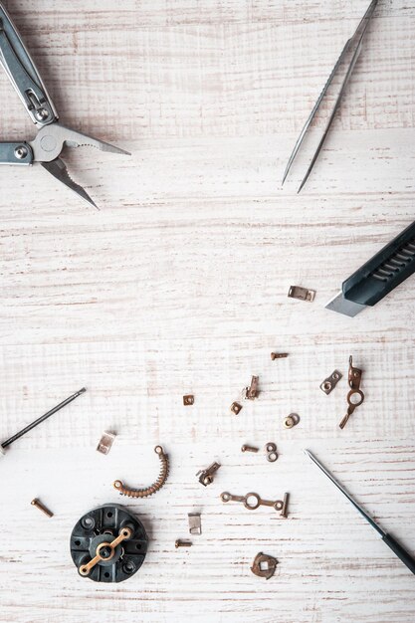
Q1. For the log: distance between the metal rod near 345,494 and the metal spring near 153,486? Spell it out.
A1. Twelve centimetres.

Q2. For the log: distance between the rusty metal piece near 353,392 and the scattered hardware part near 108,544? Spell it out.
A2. Seventeen centimetres.

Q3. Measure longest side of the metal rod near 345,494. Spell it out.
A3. Seven centimetres.

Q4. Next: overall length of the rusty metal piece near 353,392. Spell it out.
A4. Four centimetres.

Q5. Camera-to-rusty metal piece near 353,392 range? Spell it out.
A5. Sixty-two centimetres.

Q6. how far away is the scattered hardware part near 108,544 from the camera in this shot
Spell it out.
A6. Sixty centimetres.

